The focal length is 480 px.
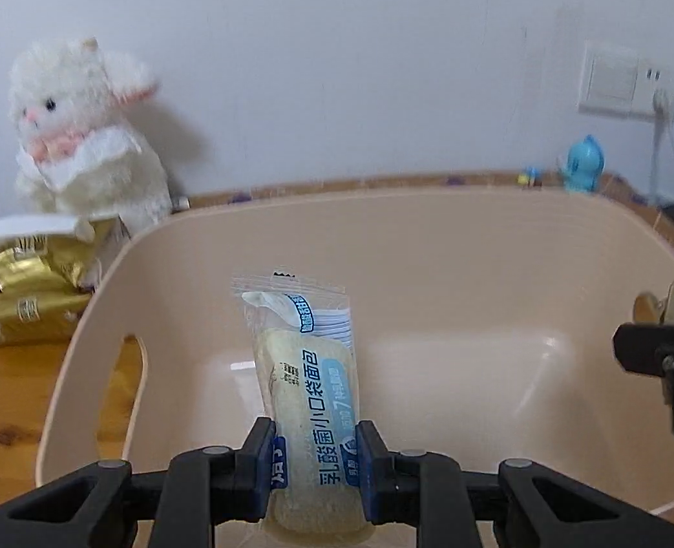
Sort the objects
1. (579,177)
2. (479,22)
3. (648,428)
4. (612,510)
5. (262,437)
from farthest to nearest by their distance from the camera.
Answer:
(579,177) → (479,22) → (648,428) → (262,437) → (612,510)

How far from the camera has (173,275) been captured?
26.9 cm

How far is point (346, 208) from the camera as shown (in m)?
0.27

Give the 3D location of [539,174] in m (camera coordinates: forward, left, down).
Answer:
(0.562, -0.254, -0.128)

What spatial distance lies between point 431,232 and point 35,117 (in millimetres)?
353

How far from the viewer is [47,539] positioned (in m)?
0.06

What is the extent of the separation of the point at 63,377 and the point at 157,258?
4.15 inches

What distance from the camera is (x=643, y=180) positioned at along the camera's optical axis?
610mm

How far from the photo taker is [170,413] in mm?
258

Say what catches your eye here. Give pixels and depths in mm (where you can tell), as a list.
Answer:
- blue figurine (584, 155): 496 mm
- gold snack bag (25, 300): 329 mm
- open beige bin (445, 229): 283 mm
- white plush lamb (83, 126): 376 mm
- clear-wrapped bread packet (306, 384)

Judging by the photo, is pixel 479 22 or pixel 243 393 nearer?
pixel 243 393

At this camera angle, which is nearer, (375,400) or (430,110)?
(375,400)

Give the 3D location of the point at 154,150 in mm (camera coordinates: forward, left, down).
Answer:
(510, 206, -143)

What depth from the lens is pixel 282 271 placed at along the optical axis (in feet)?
0.94

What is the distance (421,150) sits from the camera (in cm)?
55.4

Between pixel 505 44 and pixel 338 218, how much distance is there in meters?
0.37

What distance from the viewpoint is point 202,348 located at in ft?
1.00

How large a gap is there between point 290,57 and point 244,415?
368 mm
